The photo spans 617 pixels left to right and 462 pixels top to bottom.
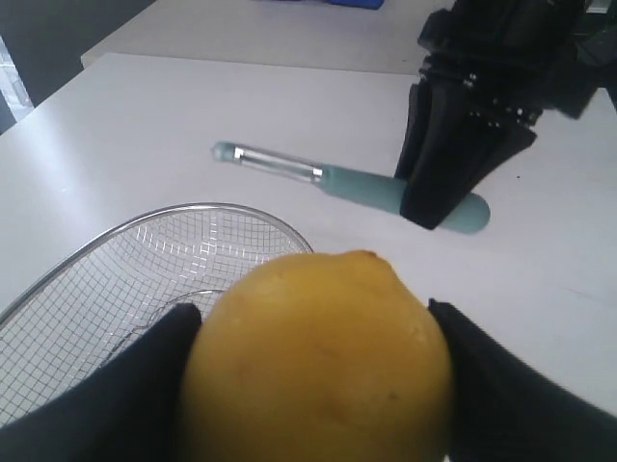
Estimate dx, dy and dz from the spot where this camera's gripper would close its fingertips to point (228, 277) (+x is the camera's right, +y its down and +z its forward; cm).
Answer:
(-6.2, 2.1, 24.6)

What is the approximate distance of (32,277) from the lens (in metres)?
0.418

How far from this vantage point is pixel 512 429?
7.1 cm

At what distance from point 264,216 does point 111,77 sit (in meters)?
0.505

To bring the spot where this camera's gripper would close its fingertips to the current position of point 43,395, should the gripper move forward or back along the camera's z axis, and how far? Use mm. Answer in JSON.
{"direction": "forward", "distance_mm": 196}

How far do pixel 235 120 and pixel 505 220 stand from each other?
1.147ft

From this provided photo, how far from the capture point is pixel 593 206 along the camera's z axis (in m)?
0.464

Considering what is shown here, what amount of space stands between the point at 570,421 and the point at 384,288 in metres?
0.037

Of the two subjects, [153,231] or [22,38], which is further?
[22,38]

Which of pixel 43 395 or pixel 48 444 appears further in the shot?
pixel 43 395

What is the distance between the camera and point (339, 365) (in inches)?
3.17

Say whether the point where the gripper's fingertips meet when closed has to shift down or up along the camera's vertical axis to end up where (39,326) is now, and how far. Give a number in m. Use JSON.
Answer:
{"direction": "down", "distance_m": 0.049}

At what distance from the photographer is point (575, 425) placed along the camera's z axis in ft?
0.220

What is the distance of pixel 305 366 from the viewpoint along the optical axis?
3.17 inches

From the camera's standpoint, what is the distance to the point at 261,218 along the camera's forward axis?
353mm

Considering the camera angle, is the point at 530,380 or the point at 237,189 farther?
the point at 237,189

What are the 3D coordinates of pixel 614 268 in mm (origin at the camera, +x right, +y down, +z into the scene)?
(259, 49, 404)

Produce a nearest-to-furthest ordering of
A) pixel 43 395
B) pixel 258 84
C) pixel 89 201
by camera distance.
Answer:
1. pixel 43 395
2. pixel 89 201
3. pixel 258 84

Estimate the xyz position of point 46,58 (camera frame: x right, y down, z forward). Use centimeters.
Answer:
(-54.7, -31.9, 101.0)

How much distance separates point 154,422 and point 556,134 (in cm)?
59.1

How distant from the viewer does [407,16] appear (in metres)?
0.884

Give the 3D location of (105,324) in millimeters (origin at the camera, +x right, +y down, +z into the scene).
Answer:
(-148, 85, 352)

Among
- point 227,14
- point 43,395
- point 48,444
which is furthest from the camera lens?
point 227,14

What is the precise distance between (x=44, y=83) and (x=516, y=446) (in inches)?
46.53

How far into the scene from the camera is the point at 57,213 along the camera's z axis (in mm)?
487

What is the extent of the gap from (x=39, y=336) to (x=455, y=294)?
312 millimetres

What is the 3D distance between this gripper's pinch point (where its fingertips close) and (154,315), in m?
0.277
